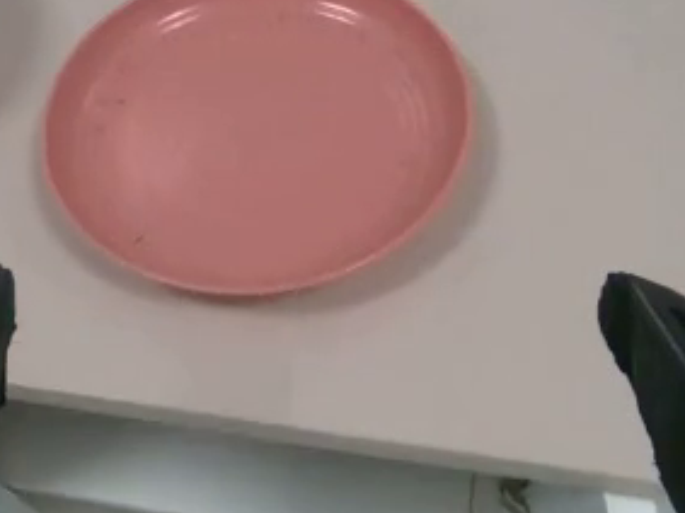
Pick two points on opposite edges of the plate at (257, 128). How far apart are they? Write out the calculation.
True size ≈ 18.0 cm
Endpoints: (47, 128), (470, 128)
Apparent size = 470 - 47 = 423 px
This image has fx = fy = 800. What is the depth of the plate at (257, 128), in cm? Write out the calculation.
Distance from the camera = focal length × true size / apparent size = 800 × 18.0 / 423 = 34.0 cm
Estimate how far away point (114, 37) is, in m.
0.365
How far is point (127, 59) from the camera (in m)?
0.368
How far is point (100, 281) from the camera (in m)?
0.322
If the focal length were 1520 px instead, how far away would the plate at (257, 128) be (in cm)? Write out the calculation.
Distance from the camera = focal length × true size / apparent size = 1520 × 18.0 / 423 = 64.7 cm
